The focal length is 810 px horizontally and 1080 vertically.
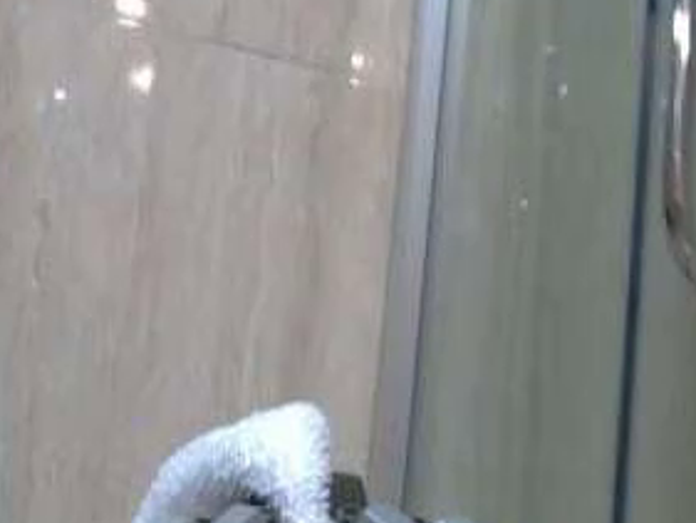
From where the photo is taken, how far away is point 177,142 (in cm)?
75.3

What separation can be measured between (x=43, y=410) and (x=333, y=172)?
318mm

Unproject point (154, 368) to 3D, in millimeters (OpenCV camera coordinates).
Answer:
(-178, 73, 727)

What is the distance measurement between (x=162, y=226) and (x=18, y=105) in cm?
15.9

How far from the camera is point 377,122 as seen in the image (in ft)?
2.624

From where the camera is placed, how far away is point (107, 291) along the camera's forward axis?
2.374 ft

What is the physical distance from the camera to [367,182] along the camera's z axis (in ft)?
2.591

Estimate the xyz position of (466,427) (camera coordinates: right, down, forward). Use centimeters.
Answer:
(10.1, 10.8, 71.7)

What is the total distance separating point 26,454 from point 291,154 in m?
0.322

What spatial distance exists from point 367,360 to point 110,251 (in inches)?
10.03

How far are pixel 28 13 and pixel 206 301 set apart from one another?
0.267 metres

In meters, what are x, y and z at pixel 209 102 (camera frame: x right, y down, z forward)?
(-0.134, -0.115, 0.765)

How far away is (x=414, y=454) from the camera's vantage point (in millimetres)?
742

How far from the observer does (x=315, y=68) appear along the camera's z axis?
79.3 cm

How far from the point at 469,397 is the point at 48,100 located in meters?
0.436

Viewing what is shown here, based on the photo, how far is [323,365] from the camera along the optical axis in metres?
0.766

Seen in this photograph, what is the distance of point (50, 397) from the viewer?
0.703 m

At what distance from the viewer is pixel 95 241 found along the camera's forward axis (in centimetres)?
72.5
